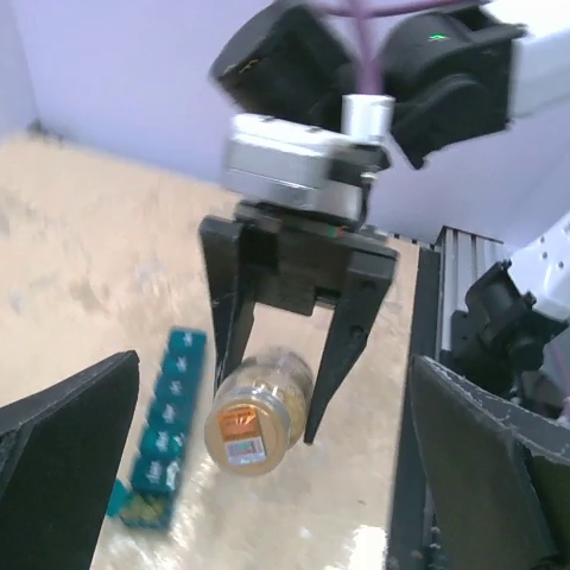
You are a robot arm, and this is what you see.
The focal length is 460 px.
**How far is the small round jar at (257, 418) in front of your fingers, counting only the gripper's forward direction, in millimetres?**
15 mm

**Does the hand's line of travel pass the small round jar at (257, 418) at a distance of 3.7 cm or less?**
no

